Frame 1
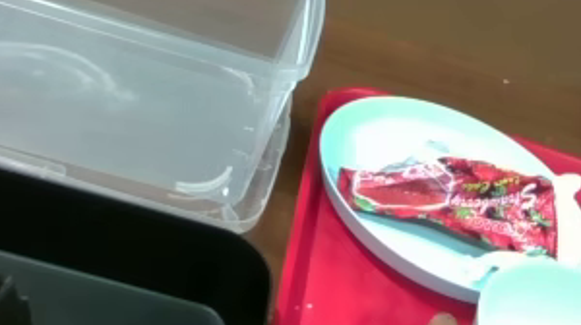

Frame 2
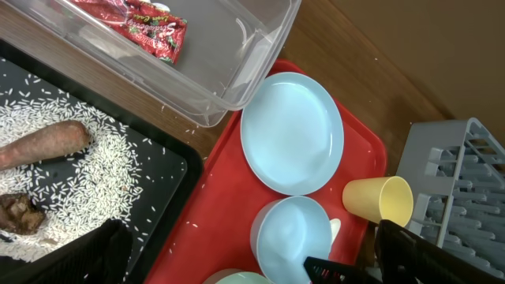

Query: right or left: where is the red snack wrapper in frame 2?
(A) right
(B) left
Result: (B)
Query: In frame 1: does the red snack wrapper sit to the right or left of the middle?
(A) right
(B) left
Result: (A)
